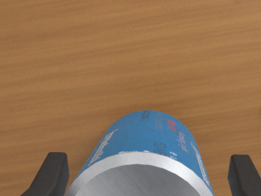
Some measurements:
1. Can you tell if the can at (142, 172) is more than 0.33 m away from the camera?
no
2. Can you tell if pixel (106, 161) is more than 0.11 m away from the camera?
yes
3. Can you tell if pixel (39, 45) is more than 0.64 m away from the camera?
no
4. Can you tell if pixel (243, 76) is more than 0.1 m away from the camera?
yes
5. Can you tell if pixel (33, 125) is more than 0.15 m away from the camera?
yes
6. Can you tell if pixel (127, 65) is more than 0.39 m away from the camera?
no
